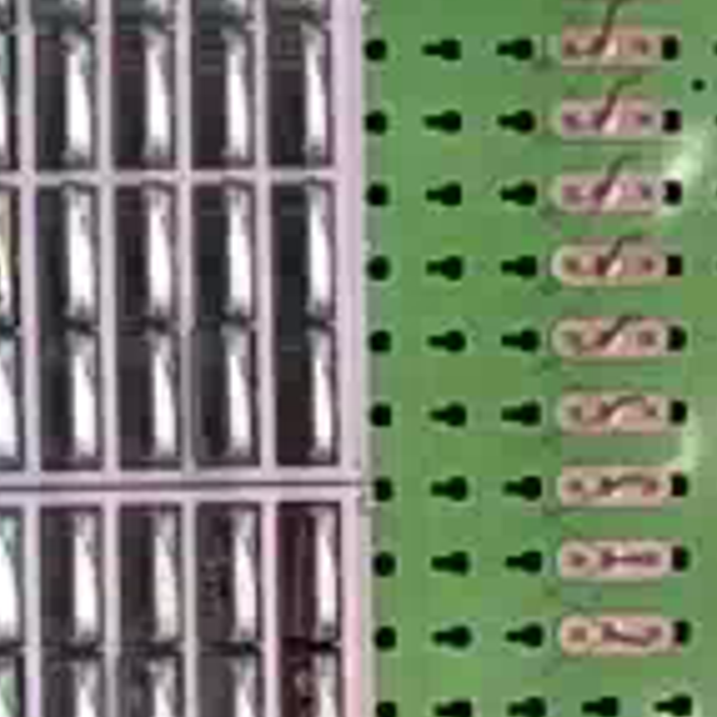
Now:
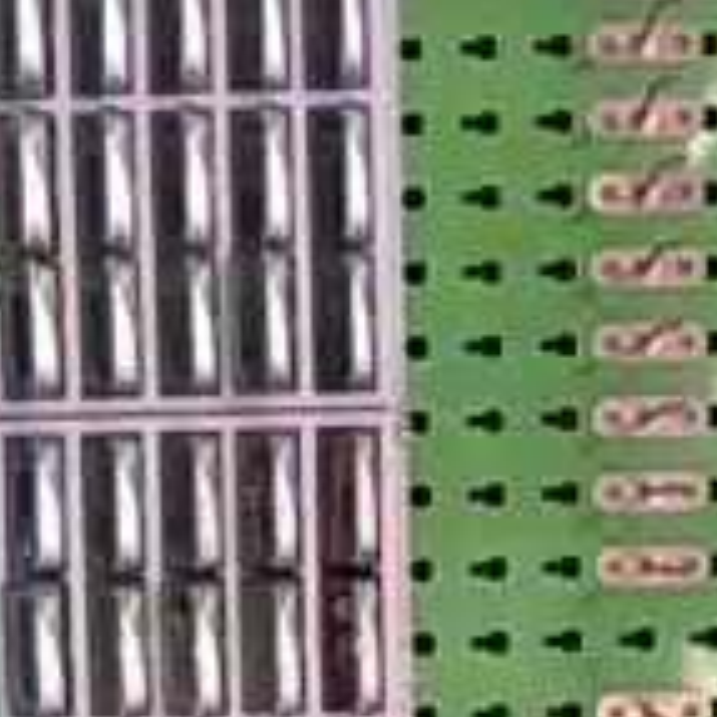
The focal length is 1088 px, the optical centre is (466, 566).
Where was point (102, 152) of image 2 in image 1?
[65, 227]
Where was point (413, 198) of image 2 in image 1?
[378, 268]
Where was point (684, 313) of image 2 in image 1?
[646, 383]
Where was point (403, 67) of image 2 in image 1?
[368, 142]
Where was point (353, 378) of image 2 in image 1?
[315, 452]
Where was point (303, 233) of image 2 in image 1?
[265, 308]
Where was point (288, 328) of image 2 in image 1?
[250, 403]
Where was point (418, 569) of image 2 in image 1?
[382, 637]
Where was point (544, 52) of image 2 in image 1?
[508, 127]
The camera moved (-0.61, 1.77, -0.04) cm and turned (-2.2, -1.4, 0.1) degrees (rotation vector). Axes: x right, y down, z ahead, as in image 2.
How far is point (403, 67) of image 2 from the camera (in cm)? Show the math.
Same point in image 1: (368, 142)
Lens distortion: small
Corrected for the turn = (368, 142) rotated by (2.2, 1.4, -0.1) degrees = (393, 94)
Parallax in y = 94 - 67 = 27 px
Pixels from centre = 94 - 566 = -472 px
Depth = (focal length * move down - pixels from centre * move ahead) / parallax = (1088 * 1.77 - (-472) * (-0.04)) / 27 = (1925.76 - 18.88) / 27 = 1906.88 / 27 = 70.6 cm
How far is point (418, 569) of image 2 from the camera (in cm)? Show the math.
Same point in image 1: (382, 637)
Lens distortion: small
Corrected for the turn = (382, 637) rotated by (2.2, 1.4, -0.1) degrees = (409, 595)
Parallax in y = 595 - 569 = 26 px
Pixels from centre = 595 - 566 = 29 px
Depth = (focal length * move down - pixels from centre * move ahead) / parallax = (1088 * 1.77 - 29 * (-0.04)) / 26 = (1925.76 - (-1.16)) / 26 = 1926.92 / 26 = 74.1 cm
